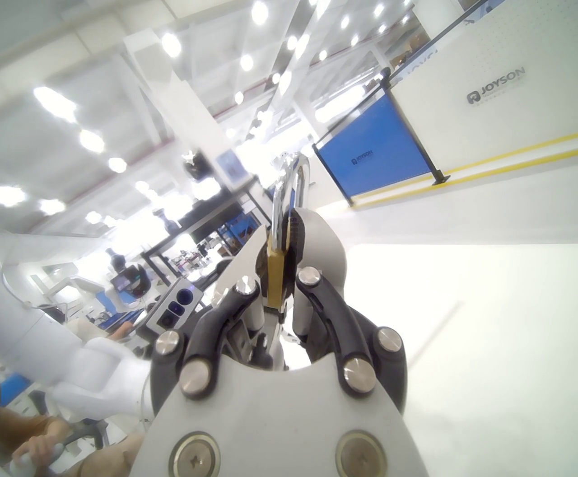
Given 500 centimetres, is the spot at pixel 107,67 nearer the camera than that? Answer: Yes.
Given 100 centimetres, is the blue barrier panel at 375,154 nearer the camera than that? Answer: No.
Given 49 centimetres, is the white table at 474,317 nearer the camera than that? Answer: Yes.
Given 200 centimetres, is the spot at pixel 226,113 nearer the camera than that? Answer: No.
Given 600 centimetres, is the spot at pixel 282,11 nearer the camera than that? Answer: Yes.
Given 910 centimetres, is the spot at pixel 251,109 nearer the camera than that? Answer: Yes.
